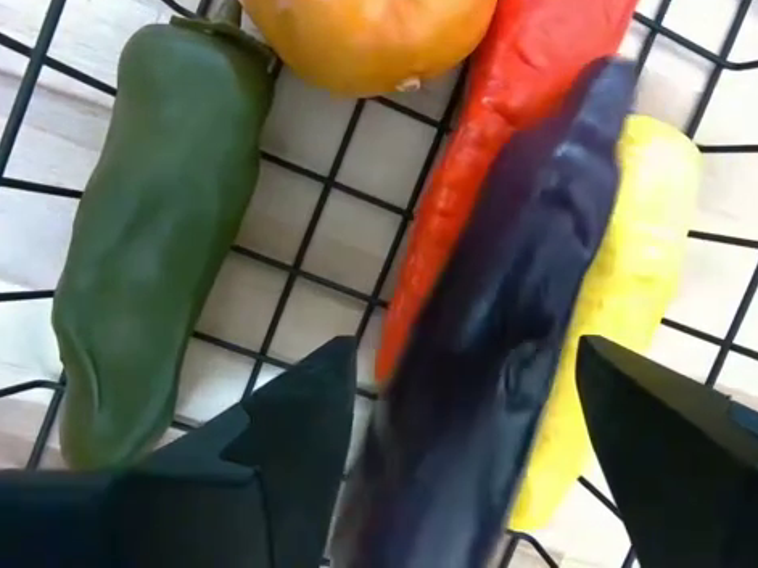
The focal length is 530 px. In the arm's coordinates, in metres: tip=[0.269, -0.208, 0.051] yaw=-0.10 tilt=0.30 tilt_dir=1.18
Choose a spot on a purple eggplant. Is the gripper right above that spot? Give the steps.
Purple eggplant: at (514, 311)
Where the gripper would land: (477, 359)
Error right in the picture ≈ 0.009 m
Error up in the picture ≈ 0.010 m
Picture right, in the arm's axes = (cos(yaw), sin(yaw)) = (cos(-0.10), sin(-0.10)) = (0.995, -0.100)
Picture up, in the arm's axes = (-sin(yaw), cos(yaw)) = (0.100, 0.995)
Move = error right * picture right + error up * picture up = 0.009 * (0.995, -0.100) + 0.010 * (0.100, 0.995) = (0.010, 0.009) m
Goal = tip + move = (0.269, -0.208) + (0.010, 0.009) = (0.279, -0.199) m
Length of the move = sqrt(0.010^2 + 0.009^2) = 0.013 m
Lined up (within 0.02 m)? 0.013 < 0.02, so yes
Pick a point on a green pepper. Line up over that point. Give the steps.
Green pepper: at (160, 230)
Where the gripper would land: (477, 359)
Error right in the picture ≈ -0.072 m
Error up in the picture ≈ 0.027 m
Picture right, in the arm's axes = (cos(yaw), sin(yaw)) = (cos(-0.10), sin(-0.10)) = (0.995, -0.100)
Picture up, in the arm's axes = (-sin(yaw), cos(yaw)) = (0.100, 0.995)
Move = error right * picture right + error up * picture up = -0.072 * (0.995, -0.100) + 0.027 * (0.100, 0.995) = (-0.069, 0.034) m
Goal = tip + move = (0.269, -0.208) + (-0.069, 0.034) = (0.200, -0.174) m
Length of the move = sqrt((-0.069)^2 + 0.034^2) = 0.077 m
Already lined up (within 0.02 m)? 0.077 >= 0.02, so no
